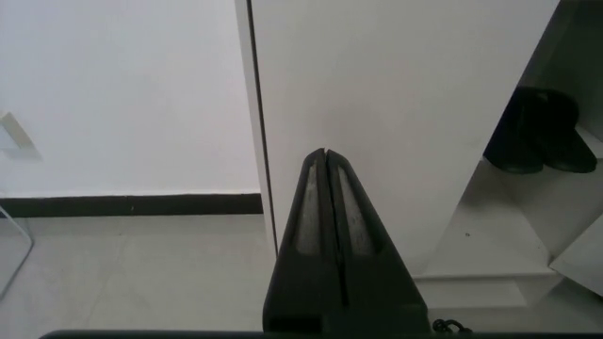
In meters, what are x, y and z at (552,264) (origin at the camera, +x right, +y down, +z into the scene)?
(0.394, 0.144, 0.485)

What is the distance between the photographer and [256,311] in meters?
0.587

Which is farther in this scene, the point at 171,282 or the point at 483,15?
the point at 171,282

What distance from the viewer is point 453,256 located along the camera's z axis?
519mm

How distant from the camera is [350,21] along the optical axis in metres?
0.227

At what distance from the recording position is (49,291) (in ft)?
2.039

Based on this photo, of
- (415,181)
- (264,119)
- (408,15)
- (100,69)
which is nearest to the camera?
(408,15)

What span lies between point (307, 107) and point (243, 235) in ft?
1.618

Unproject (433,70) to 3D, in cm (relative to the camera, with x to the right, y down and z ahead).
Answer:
(11.0, -8.4, 25.7)

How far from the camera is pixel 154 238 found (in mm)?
702

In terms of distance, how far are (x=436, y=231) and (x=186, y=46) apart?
18.14 inches

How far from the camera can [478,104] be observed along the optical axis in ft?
0.921

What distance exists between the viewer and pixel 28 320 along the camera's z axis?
1.911ft

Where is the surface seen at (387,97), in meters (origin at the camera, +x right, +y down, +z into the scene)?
(0.076, -0.065, 0.271)

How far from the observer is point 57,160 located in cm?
64.7

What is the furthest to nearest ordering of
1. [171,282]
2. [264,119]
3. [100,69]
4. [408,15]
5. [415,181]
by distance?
[171,282] → [100,69] → [415,181] → [264,119] → [408,15]

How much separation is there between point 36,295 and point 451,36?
0.820 m

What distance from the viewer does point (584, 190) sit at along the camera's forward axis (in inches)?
17.47

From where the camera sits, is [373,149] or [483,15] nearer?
[483,15]

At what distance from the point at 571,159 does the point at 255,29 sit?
0.403 m

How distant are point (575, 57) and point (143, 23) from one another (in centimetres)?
65.0

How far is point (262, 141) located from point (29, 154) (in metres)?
0.621

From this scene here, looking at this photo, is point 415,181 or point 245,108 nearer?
point 415,181
